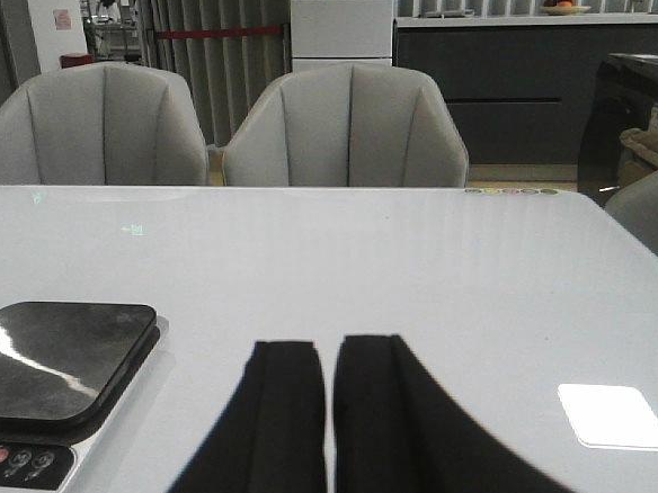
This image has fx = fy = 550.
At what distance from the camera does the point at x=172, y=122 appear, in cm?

~113.5 cm

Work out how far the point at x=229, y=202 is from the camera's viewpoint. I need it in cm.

~85.3 cm

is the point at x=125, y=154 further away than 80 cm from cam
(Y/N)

Y

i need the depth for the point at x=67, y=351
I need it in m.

~0.408 m

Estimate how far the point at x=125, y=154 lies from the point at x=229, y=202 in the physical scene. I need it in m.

~0.482 m

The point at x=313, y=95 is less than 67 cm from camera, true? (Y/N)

N

